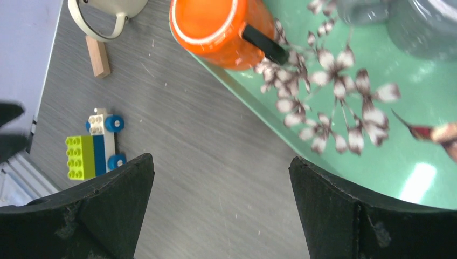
Which fits the blank to make this false, closer to or farther from: 'the orange mug is ___ the camera than the green block at pixel column 80, row 143'?

farther from

Which side of the green block at pixel column 80, row 143 is the inner side, facing the orange mug, in the image, left or right?

right

To carry the orange mug over to the green block at pixel column 80, row 143, should the arm head toward the right side of the frame?

no

Using a camera frame where z increases straight out from the lens, is the z value of the green block at pixel column 80, row 143 smaller than that of the orange mug?

no

